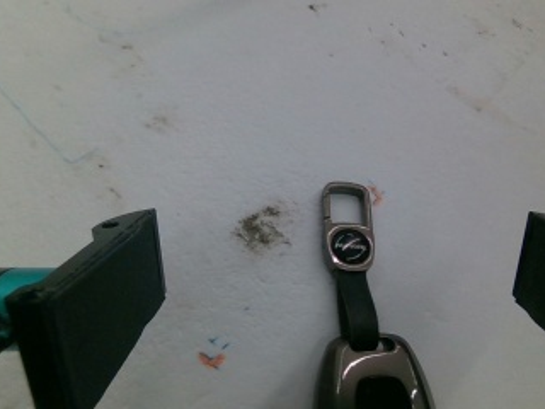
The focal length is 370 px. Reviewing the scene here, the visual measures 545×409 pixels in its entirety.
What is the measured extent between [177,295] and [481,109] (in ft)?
0.62

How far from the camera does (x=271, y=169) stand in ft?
0.57

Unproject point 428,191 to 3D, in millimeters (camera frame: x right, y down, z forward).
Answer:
(76, -6, 175)

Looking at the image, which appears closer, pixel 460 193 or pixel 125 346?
pixel 125 346

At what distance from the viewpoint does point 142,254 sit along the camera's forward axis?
88 mm

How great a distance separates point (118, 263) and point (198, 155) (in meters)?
0.10

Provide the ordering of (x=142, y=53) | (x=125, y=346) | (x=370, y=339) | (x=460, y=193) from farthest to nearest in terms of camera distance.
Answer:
(x=142, y=53), (x=460, y=193), (x=370, y=339), (x=125, y=346)

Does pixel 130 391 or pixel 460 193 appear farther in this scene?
pixel 460 193

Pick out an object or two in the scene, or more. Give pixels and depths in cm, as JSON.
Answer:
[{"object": "clip", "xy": [348, 218], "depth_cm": 16.5}, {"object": "fob", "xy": [375, 379], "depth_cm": 11.8}]

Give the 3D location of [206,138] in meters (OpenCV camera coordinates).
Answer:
(-0.031, -0.032, 0.181)

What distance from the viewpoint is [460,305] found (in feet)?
0.49

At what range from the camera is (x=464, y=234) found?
16.5 centimetres

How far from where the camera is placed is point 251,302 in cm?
14.5

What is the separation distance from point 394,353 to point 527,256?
5.5 centimetres

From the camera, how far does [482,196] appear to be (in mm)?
176

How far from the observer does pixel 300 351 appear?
13.7cm

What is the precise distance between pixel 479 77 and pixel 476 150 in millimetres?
60

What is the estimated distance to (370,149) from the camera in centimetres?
18.5
